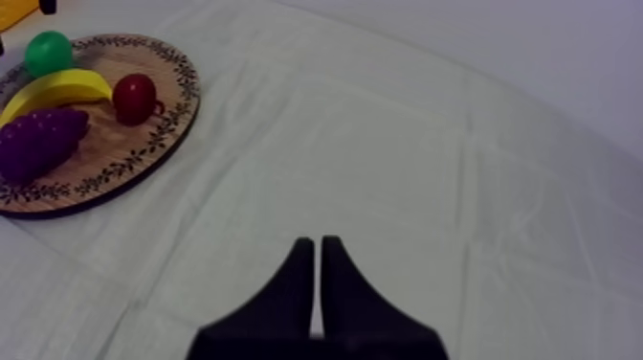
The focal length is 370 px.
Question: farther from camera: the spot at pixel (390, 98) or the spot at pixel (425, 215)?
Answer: spot at pixel (390, 98)

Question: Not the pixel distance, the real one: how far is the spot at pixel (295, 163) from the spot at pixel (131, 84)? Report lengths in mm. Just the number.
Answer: 191

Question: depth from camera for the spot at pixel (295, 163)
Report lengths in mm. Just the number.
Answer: 368

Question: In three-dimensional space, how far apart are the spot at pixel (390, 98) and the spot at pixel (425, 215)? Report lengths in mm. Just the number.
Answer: 188

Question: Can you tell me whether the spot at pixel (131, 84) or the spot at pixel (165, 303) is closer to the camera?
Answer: spot at pixel (165, 303)

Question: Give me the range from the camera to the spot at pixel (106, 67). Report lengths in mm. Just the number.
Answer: 406

